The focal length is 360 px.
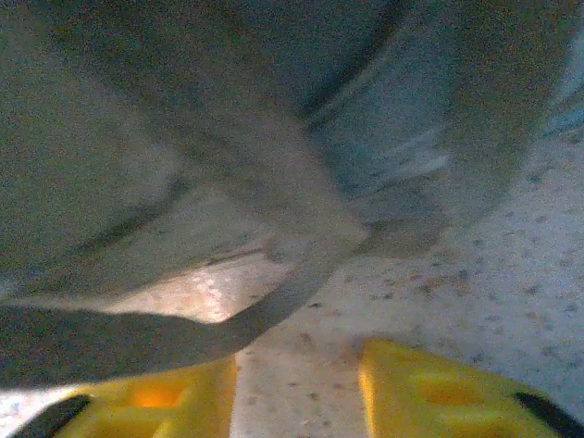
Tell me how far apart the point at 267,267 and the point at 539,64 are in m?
0.076

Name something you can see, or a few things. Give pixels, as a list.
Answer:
- lace [273,306]

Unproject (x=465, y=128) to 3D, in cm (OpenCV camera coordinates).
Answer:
(3.8, -2.0, 7.9)

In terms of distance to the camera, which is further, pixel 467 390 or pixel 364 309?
pixel 364 309

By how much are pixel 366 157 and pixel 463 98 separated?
2.4 cm

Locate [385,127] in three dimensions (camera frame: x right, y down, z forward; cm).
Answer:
(2.1, -2.1, 8.3)

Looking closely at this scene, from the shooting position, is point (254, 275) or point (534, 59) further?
point (254, 275)

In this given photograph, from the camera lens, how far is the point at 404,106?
0.081 metres

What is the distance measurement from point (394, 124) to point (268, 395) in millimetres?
79

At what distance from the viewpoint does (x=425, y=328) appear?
90 millimetres

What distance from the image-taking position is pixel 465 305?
8.8cm

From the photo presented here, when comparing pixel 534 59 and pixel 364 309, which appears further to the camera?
pixel 364 309

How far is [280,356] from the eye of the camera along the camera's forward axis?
0.324 feet

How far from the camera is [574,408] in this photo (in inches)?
3.30

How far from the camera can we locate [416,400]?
0.061m

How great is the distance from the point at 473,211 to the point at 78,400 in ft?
0.298

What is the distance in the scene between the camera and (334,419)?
0.096 m

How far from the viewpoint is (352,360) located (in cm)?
9.5
